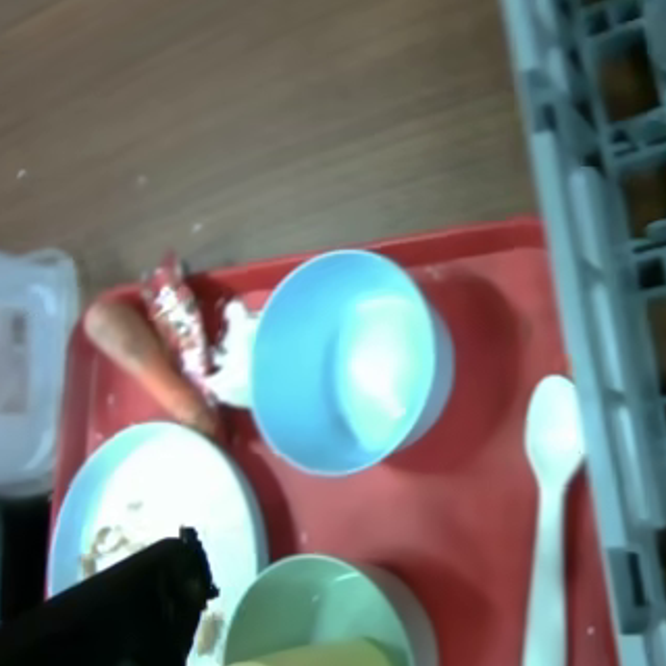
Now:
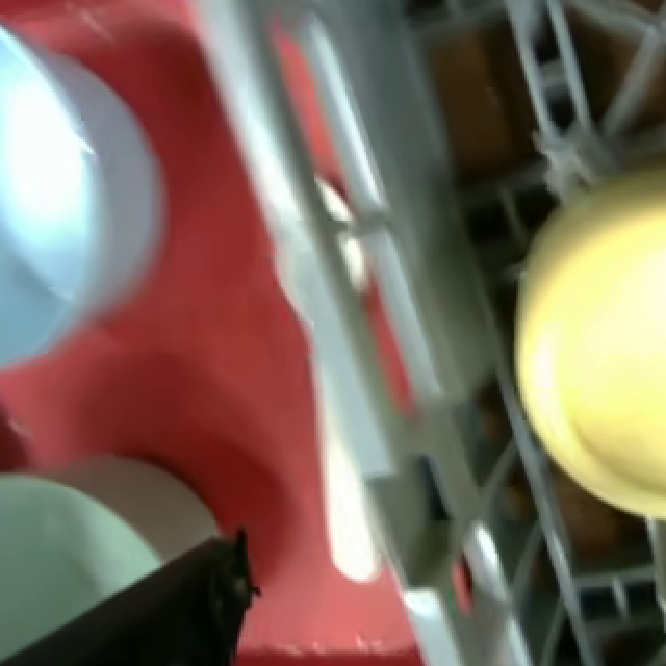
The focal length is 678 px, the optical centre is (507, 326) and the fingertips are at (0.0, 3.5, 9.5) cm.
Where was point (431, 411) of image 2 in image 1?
[640, 528]
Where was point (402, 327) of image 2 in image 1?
[627, 469]
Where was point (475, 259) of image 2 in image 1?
out of view
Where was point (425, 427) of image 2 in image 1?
[638, 534]
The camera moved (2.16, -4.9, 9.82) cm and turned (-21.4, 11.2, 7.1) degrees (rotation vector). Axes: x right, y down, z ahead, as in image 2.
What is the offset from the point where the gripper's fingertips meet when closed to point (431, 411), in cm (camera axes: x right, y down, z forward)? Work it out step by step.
Match in image 1: (640, 528)
Lens distortion: small
Corrected for the turn = (640, 528) rotated by (21.4, -11.2, -7.1) degrees = (510, 259)
Parallax in y = 259 - 411 = -152 px
Pixels from centre = 259 - 326 = -67 px
Depth = (focal length * move down - pixels from centre * move ahead) / parallax = (678 * (-4.9) - (-67) * 9.82) / (-152) = (-3322.2 - (-657.94)) / (-152) = -2664.26 / (-152) = 17.5 cm
Right of the camera = (x - centre x) * depth / focal length = (431 - 507) * 17.5 / 678 = -2.0 cm
Down from the camera = (y - centre y) * depth / focal length = (411 - 326) * 17.5 / 678 = 2.2 cm
From the fingertips = (right, down, depth) - fingertips = (-2.0, 2.2, 17.5) - (0.0, 3.5, 9.5) = (-2.0, -1.3, 8.0) cm
Between the fingers? no
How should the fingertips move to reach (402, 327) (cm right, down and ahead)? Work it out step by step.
Match in image 1: (627, 469)
Lens distortion: small
Corrected for the turn = (627, 469) rotated by (21.4, -11.2, -7.1) degrees = (492, 205)
Parallax in y = 205 - 327 = -122 px
Pixels from centre = 205 - 326 = -121 px
Depth = (focal length * move down - pixels from centre * move ahead) / parallax = (678 * (-4.9) - (-121) * 9.82) / (-122) = (-3322.2 - (-1188.22)) / (-122) = -2133.98 / (-122) = 17.5 cm
Right of the camera = (x - centre x) * depth / focal length = (402 - 507) * 17.5 / 678 = -2.7 cm
Down from the camera = (y - centre y) * depth / focal length = (327 - 326) * 17.5 / 678 = 0.0 cm
From the fingertips = (right, down, depth) - fingertips = (-2.7, 0.0, 17.5) - (0.0, 3.5, 9.5) = (-2.7, -3.5, 8.0) cm
Between the fingers? no
